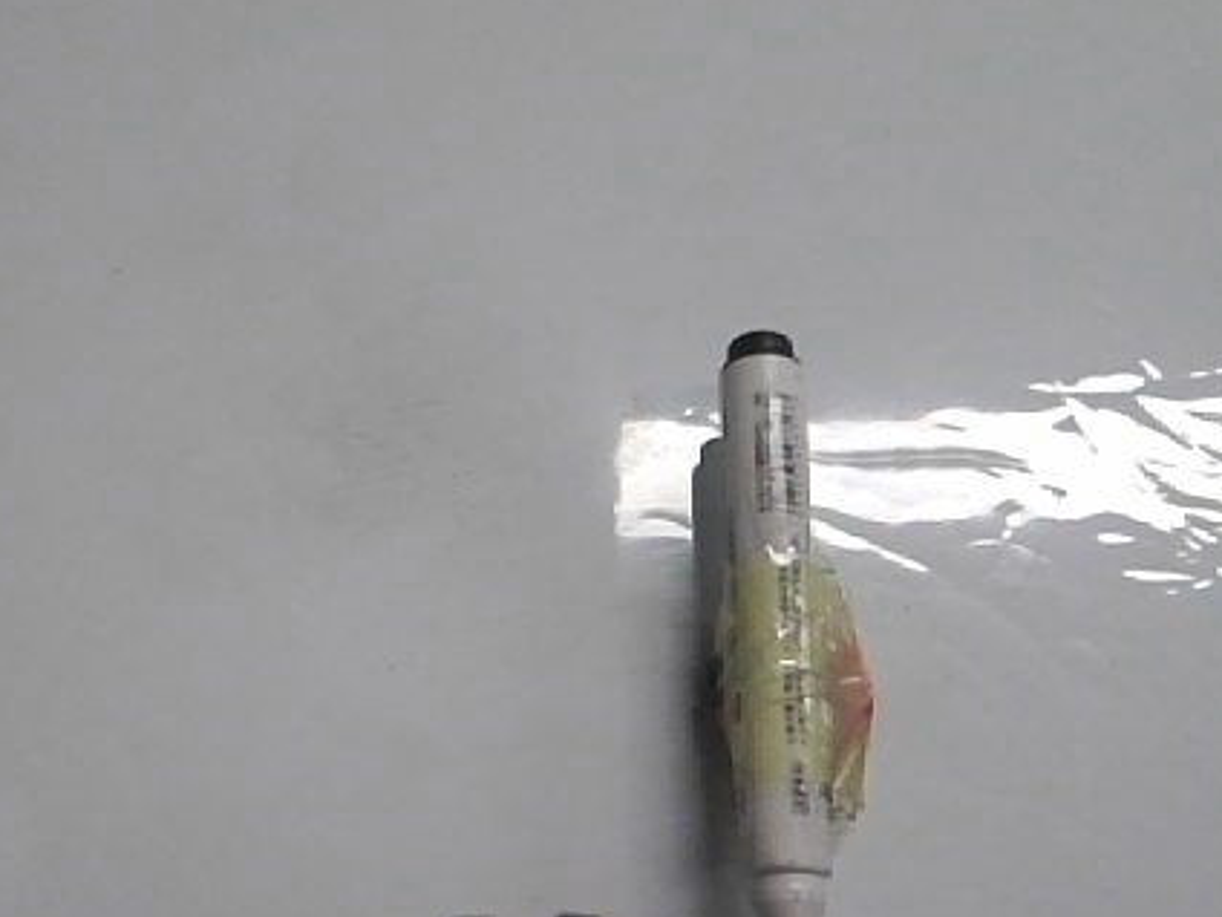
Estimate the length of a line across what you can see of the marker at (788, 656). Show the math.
Actual span ≈ 10.8 cm
Opposite edges: (738, 337), (826, 896)
Span in the image = sqrt((826 - 738)^2 + (896 - 337)^2) = 566 px
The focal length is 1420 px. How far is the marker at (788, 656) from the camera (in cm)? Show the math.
Depth = focal length * actual span / span in the image = 1420 * 10.8 / 566 = 27.1 cm
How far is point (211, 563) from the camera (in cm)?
28.5
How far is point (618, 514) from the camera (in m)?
0.29
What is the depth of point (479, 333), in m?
0.31
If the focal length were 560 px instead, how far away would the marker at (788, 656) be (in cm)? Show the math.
Depth = focal length * actual span / span in the image = 560 * 10.8 / 566 = 10.7 cm
